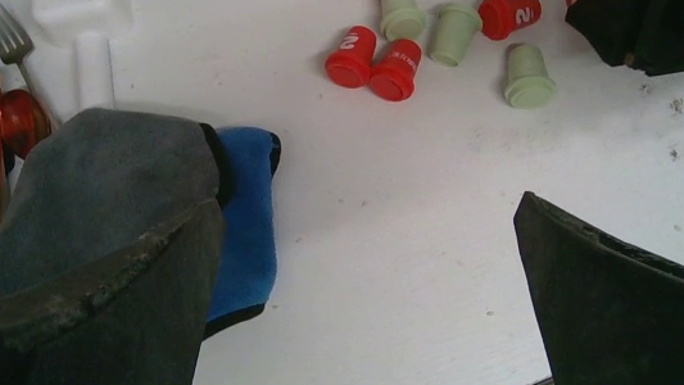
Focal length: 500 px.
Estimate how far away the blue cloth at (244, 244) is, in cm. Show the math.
True span ≈ 13.1 cm
Edges: (239, 321), (253, 129)
Span in the image = √((253 − 239)² + (321 − 129)²) = 193 px
Distance = focal length × true span ÷ span in the image = 500 × 13.1 ÷ 193 = 33.9 cm
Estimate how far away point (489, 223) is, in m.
0.369
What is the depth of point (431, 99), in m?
0.401
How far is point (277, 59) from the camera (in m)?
0.411
